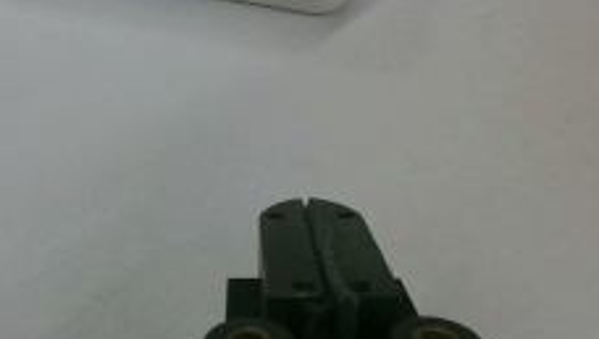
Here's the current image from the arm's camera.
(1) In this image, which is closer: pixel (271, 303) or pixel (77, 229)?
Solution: Pixel (271, 303).
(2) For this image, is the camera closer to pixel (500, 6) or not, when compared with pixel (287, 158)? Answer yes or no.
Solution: No.
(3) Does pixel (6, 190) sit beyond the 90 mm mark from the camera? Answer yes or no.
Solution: Yes.
